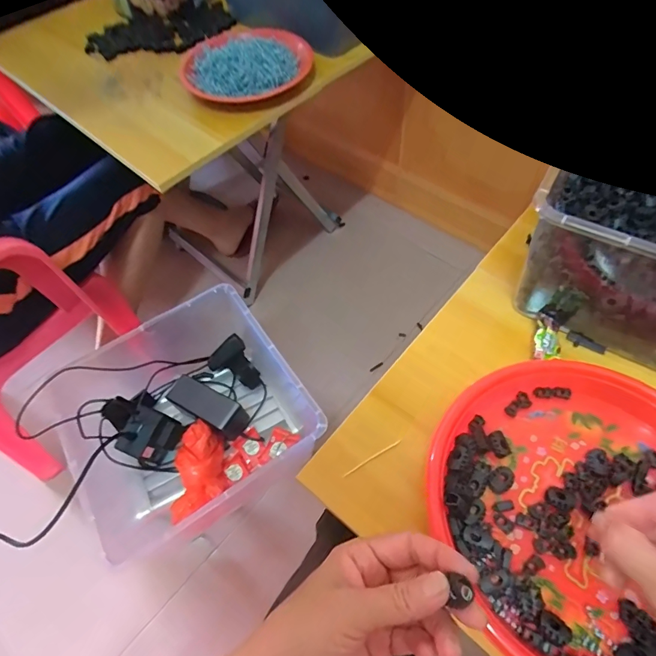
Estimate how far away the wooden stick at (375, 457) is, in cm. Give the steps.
Edge pixels: (343, 475), (401, 440)
Physical size ≈ 5.9 cm
Apparent size = sqrt((401 - 343)^2 + (475 - 440)^2) = 68 px
Focal length ≈ 420 px
Distance from the camera = focal length * physical size / apparent size = 420 * 5.9 / 68 = 36.4 cm
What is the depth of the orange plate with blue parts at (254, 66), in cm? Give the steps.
Edge pixels: (179, 73), (314, 60)
Physical size ≈ 20.5 cm
Apparent size = sqrt((314 - 179)^2 + (73 - 60)^2) = 136 px
Distance from the camera = focal length * physical size / apparent size = 420 * 20.5 / 136 = 63.3 cm
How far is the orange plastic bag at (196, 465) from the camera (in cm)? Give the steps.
Edge pixels: (198, 419), (190, 515)
Physical size ≈ 13.8 cm
Apparent size = sqrt((198 - 190)^2 + (515 - 419)^2) = 96 px
Distance from the camera = focal length * physical size / apparent size = 420 * 13.8 / 96 = 60.4 cm
